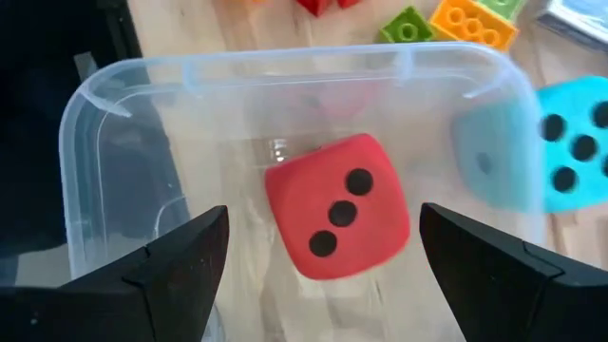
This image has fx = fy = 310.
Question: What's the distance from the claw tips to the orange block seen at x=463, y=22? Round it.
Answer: about 22cm

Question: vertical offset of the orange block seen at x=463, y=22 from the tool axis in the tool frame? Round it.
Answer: 8cm up

